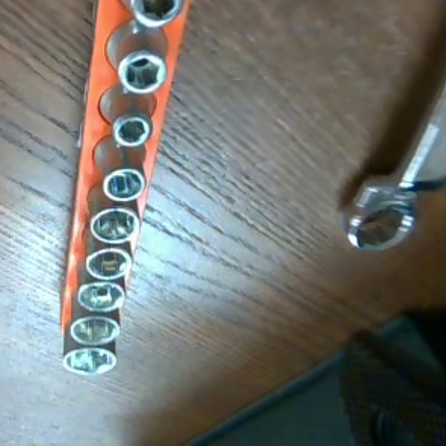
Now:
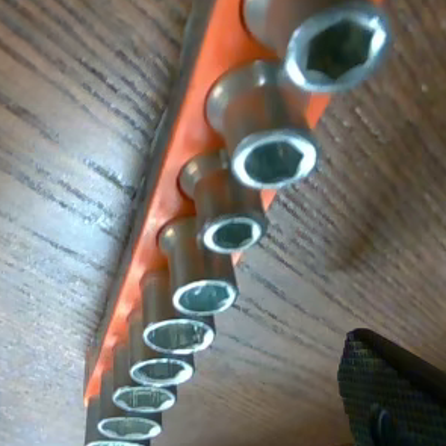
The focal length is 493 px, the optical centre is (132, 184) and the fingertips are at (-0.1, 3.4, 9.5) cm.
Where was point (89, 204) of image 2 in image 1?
[48, 149]
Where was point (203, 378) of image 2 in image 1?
[157, 311]
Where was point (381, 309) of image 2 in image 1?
[278, 223]
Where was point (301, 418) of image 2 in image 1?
[247, 347]
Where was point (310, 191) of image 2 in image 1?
[198, 123]
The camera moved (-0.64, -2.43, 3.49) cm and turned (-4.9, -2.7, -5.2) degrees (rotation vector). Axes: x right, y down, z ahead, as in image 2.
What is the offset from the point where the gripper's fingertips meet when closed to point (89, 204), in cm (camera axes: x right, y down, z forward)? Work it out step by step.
Same point in image 1: (48, 149)
Lens distortion: small
Without the rotation = (48, 149) rotated by (4.9, 2.7, 5.2) degrees = (76, 100)
Shift in y = 100 - 204 = -104 px
Pixels from centre = 100 - 184 = -84 px
Depth = (focal length * move down - pixels from centre * move ahead) / shift = (493 * (-2.43) - (-84) * 3.49) / (-104) = (-1197.99 - (-293.16)) / (-104) = -904.83 / (-104) = 8.7 cm
Right of the camera = (x - centre x) * depth / focal length = (89 - 132) * 8.7 / 493 = -0.8 cm
Down from the camera = (y - centre y) * depth / focal length = (204 - 184) * 8.7 / 493 = 0.4 cm
From the fingertips = (right, down, depth) - fingertips = (-0.8, 0.4, 8.7) - (-0.1, 3.4, 9.5) = (-0.7, -3.0, -0.8) cm
Between the fingers? no
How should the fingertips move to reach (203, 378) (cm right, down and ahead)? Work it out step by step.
Same point in image 1: (157, 311)
Lens distortion: small
Without the rotation = (157, 311) rotated by (4.9, 2.7, 5.2) degrees = (170, 270)
Shift in y = 270 - 378 = -108 px
Pixels from centre = 270 - 184 = 86 px
Depth = (focal length * move down - pixels from centre * move ahead) / shift = (493 * (-2.43) - 86 * 3.49) / (-108) = (-1197.99 - 300.14) / (-108) = -1498.13 / (-108) = 13.9 cm
Right of the camera = (x - centre x) * depth / focal length = (203 - 132) * 13.9 / 493 = 2.0 cm
Down from the camera = (y - centre y) * depth / focal length = (378 - 184) * 13.9 / 493 = 5.5 cm
From the fingertips = (right, down, depth) - fingertips = (2.0, 5.5, 13.9) - (-0.1, 3.4, 9.5) = (2.1, 2.1, 4.4) cm
Between the fingers? no
